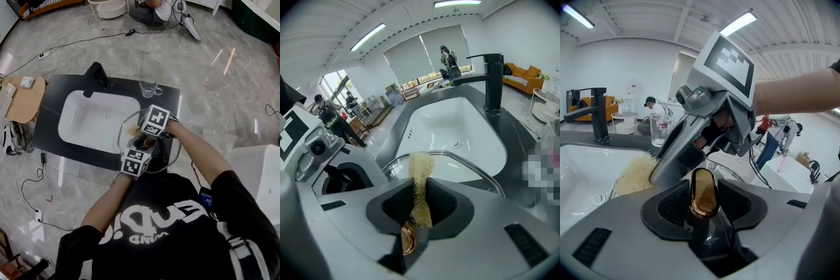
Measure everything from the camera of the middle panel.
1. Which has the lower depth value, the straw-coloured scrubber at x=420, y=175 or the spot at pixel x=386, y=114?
straw-coloured scrubber at x=420, y=175
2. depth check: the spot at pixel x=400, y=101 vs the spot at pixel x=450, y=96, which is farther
spot at pixel x=400, y=101
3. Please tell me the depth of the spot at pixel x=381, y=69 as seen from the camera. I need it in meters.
3.0
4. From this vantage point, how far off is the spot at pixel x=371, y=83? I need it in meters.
3.4
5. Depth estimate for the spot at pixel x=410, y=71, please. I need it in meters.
3.1
